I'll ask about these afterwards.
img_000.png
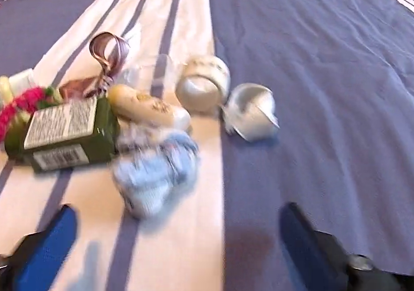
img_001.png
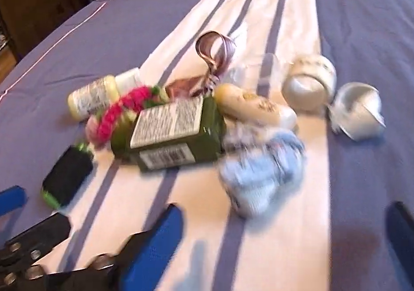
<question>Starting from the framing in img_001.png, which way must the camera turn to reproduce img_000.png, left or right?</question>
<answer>Right.</answer>
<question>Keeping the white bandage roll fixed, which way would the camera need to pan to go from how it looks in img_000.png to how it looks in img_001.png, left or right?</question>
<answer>Left.</answer>
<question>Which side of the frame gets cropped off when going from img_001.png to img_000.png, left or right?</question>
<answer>Left.</answer>
